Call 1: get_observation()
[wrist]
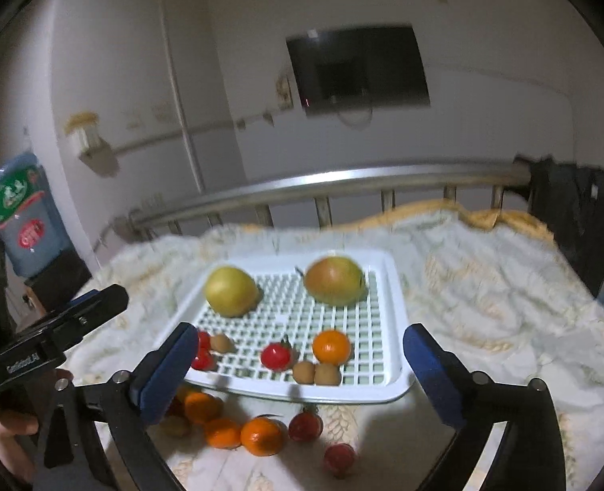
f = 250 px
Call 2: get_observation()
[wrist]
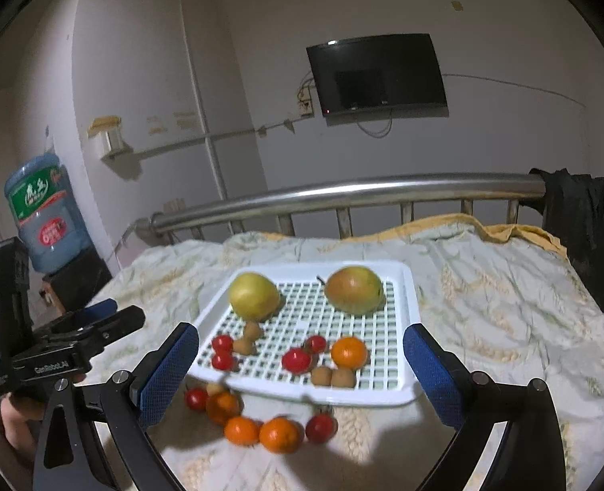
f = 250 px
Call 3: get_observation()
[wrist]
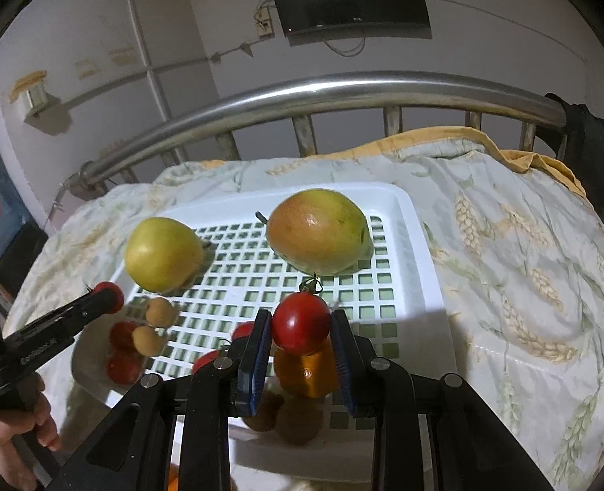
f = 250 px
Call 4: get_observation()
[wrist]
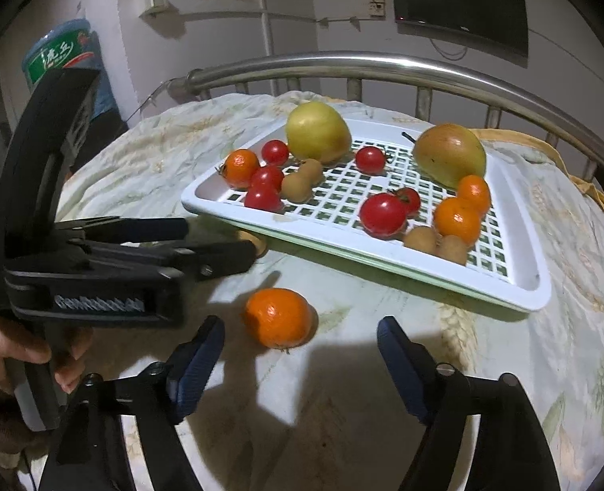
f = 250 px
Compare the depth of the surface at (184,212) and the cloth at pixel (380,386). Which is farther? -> the surface at (184,212)
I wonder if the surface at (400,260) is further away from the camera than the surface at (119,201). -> no
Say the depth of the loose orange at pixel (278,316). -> 12.1 cm
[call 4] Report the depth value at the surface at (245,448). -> 9.2 cm
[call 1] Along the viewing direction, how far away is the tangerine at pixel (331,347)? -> 23.3 cm
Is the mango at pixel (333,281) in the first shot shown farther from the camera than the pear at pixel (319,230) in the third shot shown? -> yes
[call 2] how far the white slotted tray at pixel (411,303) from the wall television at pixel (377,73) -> 134.1 cm
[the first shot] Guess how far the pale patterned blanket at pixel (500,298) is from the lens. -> 25.5 cm
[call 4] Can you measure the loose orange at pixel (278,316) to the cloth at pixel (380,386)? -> 6.9 cm
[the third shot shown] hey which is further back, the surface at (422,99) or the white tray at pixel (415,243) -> the surface at (422,99)
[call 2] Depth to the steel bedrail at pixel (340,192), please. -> 50.8 cm
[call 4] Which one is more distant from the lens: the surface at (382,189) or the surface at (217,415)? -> the surface at (382,189)
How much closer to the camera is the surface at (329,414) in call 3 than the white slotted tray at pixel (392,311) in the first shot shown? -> 15.4 cm
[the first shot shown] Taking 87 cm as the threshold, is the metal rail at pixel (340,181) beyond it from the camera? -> no
